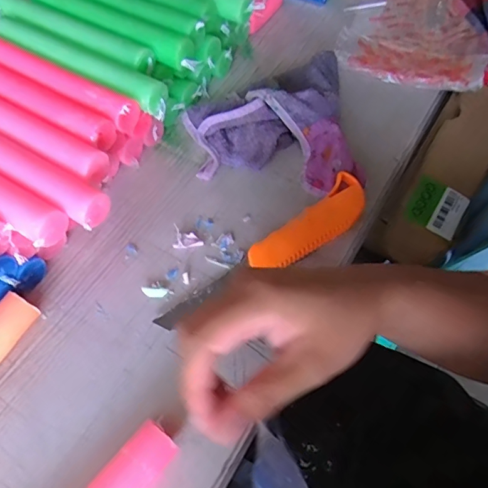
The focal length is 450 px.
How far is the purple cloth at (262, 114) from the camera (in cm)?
42.9
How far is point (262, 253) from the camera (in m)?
0.359
